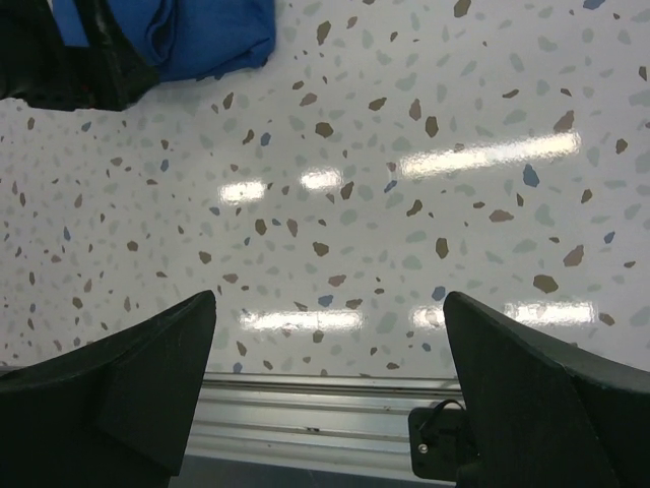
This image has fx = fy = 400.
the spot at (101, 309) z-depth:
22 inches
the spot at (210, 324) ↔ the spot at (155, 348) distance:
2 inches
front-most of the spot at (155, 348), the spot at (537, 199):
the spot at (155, 348)
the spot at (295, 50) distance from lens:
17 inches
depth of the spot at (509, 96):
14 inches
